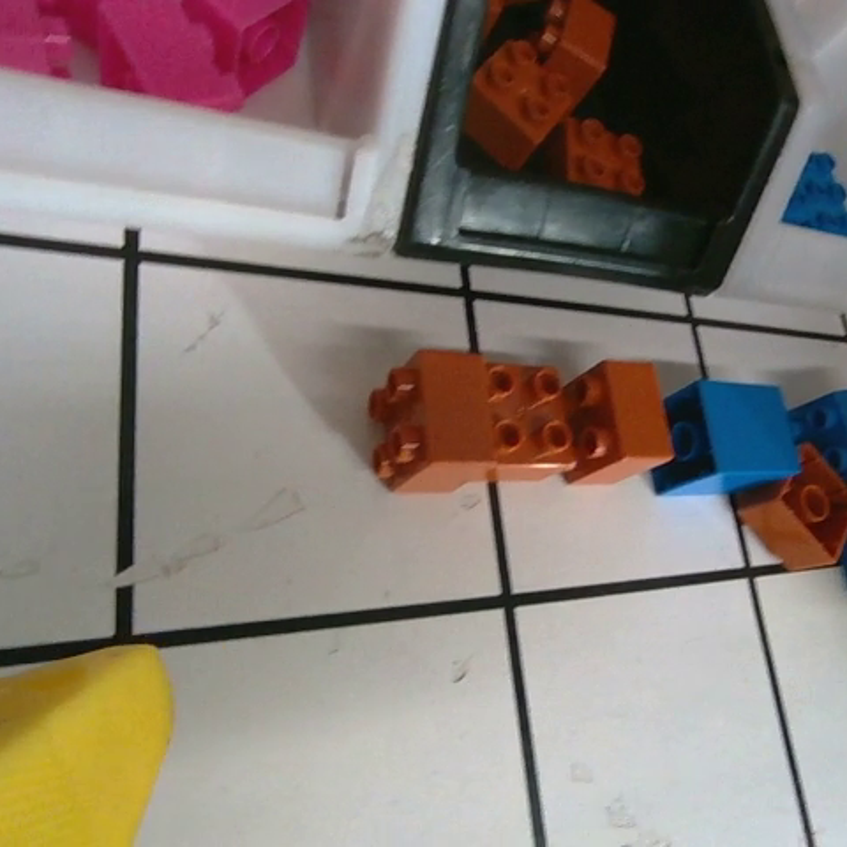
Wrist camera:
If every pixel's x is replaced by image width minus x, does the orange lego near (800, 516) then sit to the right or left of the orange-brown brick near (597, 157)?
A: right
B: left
B

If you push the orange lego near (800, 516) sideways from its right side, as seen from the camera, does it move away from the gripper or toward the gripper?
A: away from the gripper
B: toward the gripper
B

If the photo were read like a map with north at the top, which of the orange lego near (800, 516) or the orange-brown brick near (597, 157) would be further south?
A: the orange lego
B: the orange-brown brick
A

